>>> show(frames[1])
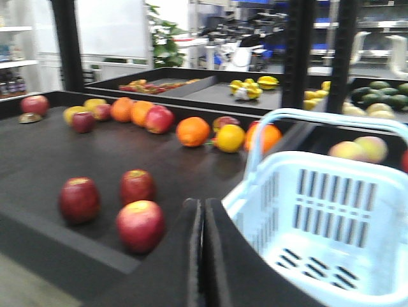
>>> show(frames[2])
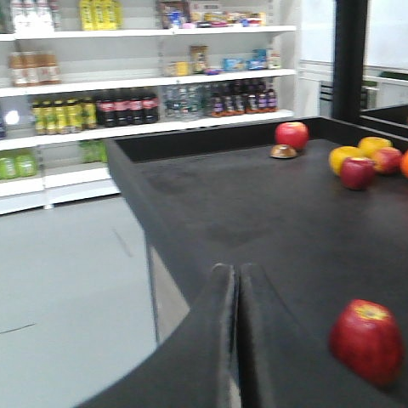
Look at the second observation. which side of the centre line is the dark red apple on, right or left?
right
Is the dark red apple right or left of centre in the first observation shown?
left
